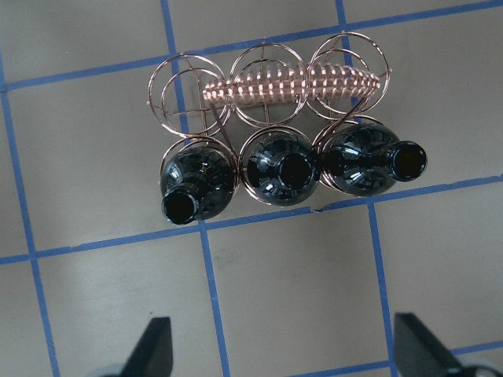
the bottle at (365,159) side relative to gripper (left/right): right
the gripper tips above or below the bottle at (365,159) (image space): below
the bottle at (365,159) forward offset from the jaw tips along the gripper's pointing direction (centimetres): 16.8
